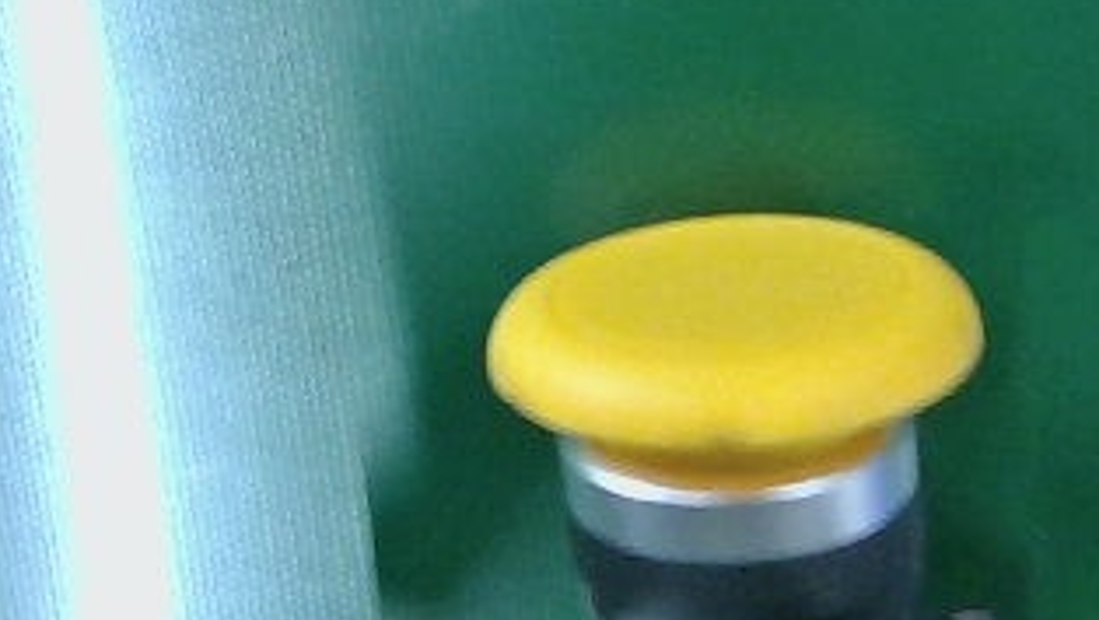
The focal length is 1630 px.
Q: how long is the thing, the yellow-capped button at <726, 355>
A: around 42 millimeters
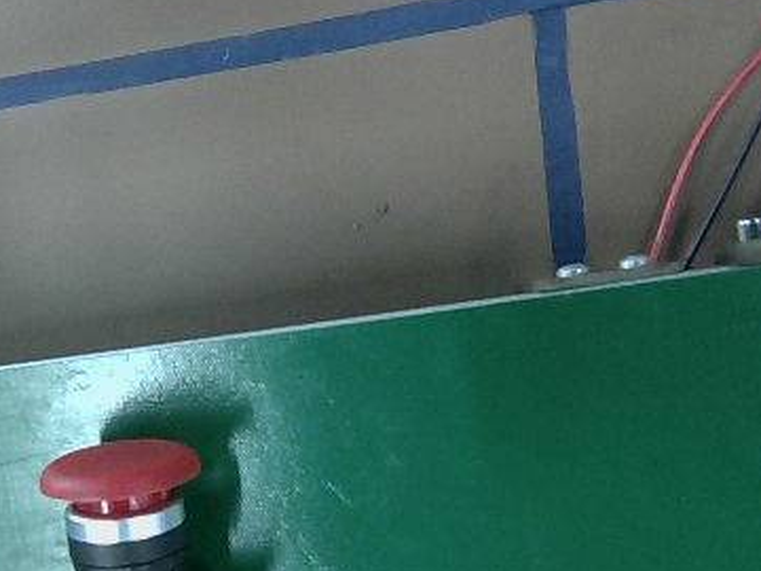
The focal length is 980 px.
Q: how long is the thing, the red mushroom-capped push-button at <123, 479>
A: around 38 millimeters
